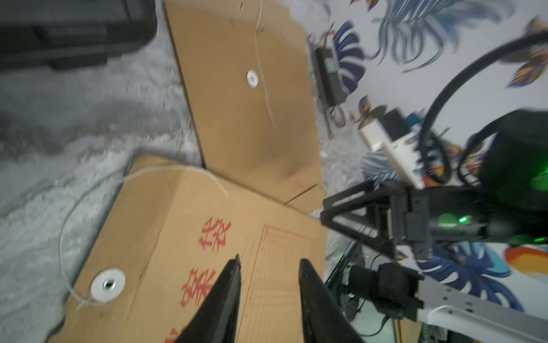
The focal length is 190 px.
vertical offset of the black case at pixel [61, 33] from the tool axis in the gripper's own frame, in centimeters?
You'd move 10.1 centimeters up.
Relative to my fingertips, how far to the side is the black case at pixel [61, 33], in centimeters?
About 12.8 centimeters left, I think.
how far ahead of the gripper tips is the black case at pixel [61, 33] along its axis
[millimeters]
Around 76 millimeters to go.
